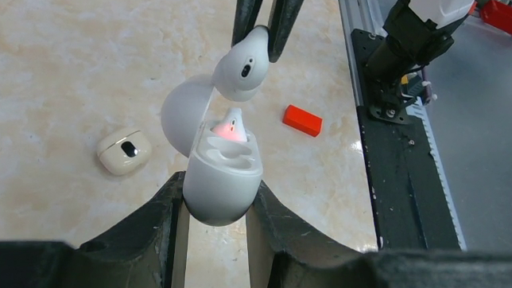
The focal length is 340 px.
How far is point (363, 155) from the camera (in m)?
0.478
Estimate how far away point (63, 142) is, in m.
0.365
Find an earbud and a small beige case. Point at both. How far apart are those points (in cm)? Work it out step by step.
Earbud: pixel (239, 73), depth: about 9.5 cm
Small beige case: pixel (125, 147), depth: about 35.7 cm
Gap across the image: about 10.4 cm
Depth gap = 35.7 - 9.5 = 26.2 cm
Total distance = sqrt(gap across the image^2 + depth gap^2) = sqrt(10.4^2 + 26.2^2) = 28.2 cm
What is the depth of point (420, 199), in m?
0.458
